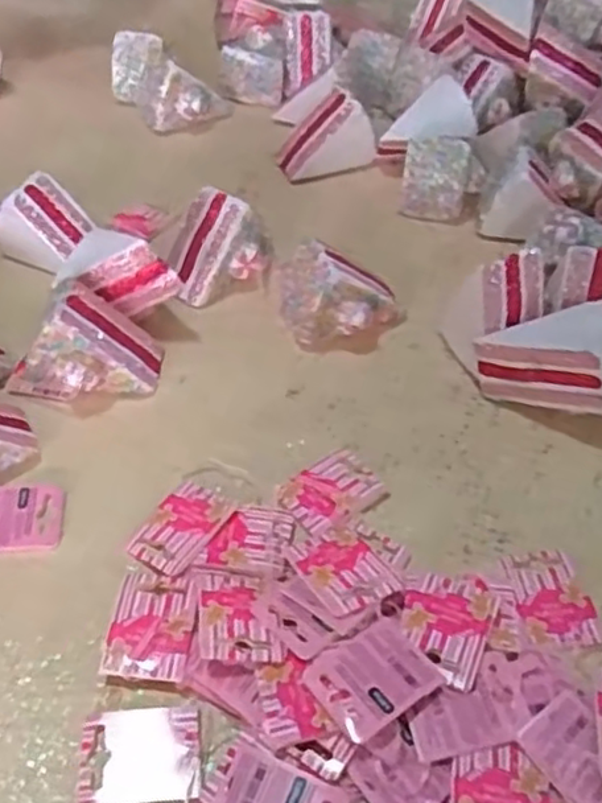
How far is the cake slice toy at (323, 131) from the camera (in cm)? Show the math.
Opposite edges: (289, 181), (363, 107)
Physical size ≈ 9.6 cm
Apparent size = √((363 - 289)² + (181 - 107)²) = 105 px
Focal length ≈ 790 px
Depth = focal length × physical size / apparent size = 790 × 9.6 / 105 = 72.2 cm
